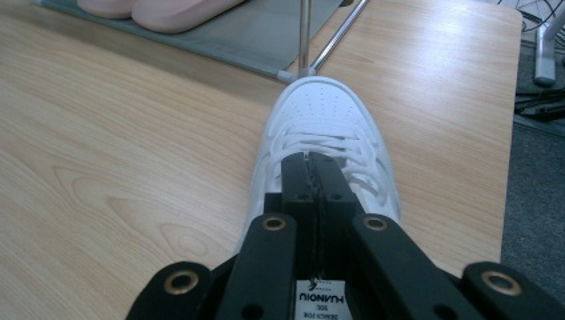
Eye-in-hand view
The white sneaker at (323, 127) is how far from the surface at (391, 223)?

Around 12.5 centimetres

distance camera the white sneaker at (323, 127)

Around 19.0 centimetres

Is the surface at (83, 183) at a shallower depth than the surface at (391, 223)? True or false?

False

Who is nearer to the camera, the surface at (353, 223) or the surface at (187, 23)?

The surface at (353, 223)

